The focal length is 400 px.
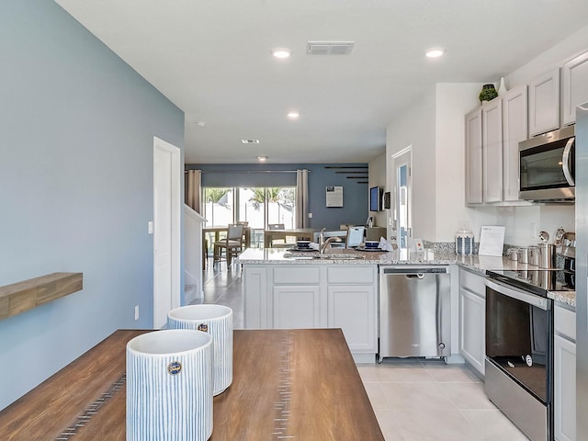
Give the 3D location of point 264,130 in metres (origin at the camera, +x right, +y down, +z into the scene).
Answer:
(-0.47, -1.41, 6.30)

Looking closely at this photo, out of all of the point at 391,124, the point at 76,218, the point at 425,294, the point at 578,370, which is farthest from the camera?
the point at 391,124

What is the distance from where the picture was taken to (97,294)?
2934mm

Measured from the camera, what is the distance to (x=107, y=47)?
3039 mm

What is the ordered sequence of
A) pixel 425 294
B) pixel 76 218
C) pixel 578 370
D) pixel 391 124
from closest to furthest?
1. pixel 578 370
2. pixel 76 218
3. pixel 425 294
4. pixel 391 124

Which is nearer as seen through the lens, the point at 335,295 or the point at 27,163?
the point at 27,163

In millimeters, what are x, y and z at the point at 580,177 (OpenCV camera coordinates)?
(1315, -196, 1854)

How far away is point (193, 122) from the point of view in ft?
18.6

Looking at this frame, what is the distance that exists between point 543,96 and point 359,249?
219 cm

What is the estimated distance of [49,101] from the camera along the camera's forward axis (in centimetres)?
234

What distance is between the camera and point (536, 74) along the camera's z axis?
3.24 m

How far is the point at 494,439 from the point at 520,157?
183 cm

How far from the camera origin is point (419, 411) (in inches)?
104

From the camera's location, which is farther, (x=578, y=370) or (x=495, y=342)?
(x=495, y=342)

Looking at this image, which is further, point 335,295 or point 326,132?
point 326,132

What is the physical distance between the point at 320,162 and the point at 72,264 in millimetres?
8304

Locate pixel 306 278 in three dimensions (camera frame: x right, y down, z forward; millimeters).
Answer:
(107, 502, 3473)

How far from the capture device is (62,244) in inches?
96.9

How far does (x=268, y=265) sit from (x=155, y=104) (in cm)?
208

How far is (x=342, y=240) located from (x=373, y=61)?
4920mm

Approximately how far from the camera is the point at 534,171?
8.78ft

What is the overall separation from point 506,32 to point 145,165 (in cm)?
317

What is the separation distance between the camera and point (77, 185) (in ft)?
8.66
